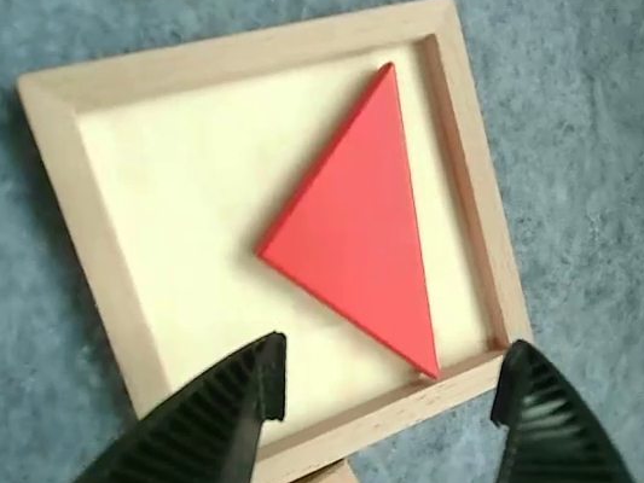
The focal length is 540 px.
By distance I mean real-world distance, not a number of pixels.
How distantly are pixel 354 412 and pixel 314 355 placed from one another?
0.069ft

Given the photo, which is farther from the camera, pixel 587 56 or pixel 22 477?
pixel 587 56

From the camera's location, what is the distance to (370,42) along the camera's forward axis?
0.16 m

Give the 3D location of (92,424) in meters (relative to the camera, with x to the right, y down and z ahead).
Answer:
(-0.060, 0.048, 0.144)

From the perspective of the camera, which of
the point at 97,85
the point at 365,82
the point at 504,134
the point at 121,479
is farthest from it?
the point at 504,134

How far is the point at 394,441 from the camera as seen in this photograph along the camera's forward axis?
174 mm

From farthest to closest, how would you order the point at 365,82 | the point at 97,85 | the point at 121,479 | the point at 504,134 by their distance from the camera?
the point at 504,134 → the point at 365,82 → the point at 97,85 → the point at 121,479

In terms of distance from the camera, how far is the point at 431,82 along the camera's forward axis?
171 millimetres

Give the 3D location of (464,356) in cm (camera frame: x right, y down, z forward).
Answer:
(4.7, 3.8, 17.8)

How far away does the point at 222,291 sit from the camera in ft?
0.50

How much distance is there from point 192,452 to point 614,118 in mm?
189

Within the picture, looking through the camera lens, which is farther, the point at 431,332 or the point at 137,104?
the point at 431,332

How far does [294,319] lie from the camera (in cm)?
15.9

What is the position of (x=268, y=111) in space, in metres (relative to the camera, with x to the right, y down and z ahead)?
(-0.015, -0.037, 0.155)

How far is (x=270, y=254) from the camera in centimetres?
14.7

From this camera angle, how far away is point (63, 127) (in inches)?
5.23

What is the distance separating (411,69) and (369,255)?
0.196 ft

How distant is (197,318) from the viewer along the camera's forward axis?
0.491 feet

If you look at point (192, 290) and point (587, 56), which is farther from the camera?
point (587, 56)

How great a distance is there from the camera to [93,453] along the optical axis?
14.4cm

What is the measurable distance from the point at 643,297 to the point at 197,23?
18.6 centimetres

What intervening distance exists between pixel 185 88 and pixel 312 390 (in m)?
0.09

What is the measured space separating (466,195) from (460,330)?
4.4cm
